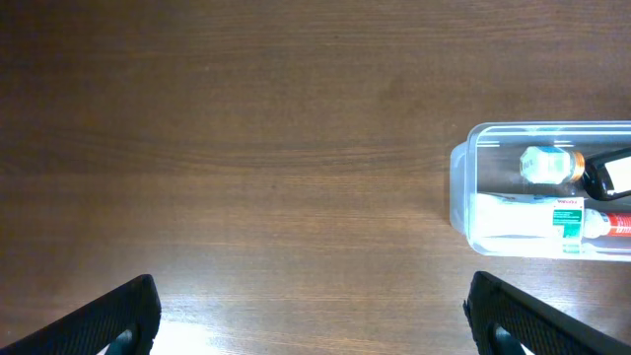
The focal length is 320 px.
Q1. Looking at this frame, how far are the fingertips from the dark bottle?
A. 0.88 m
B. 0.43 m
C. 3.61 m
D. 1.78 m
A1. B. 0.43 m

Q2. Would the gripper have to move left or right to meet the container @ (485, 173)?
A. left
B. right
A2. B. right

Q3. What forward distance along the gripper's pointing direction separates the fingertips from the container?
A. 0.30 m
B. 0.56 m
A3. A. 0.30 m

